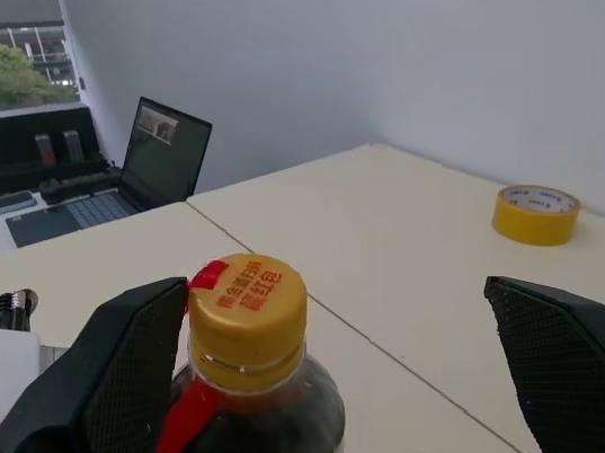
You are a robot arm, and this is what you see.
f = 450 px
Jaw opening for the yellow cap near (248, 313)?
0.026 m

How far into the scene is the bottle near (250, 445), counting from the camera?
0.106 m

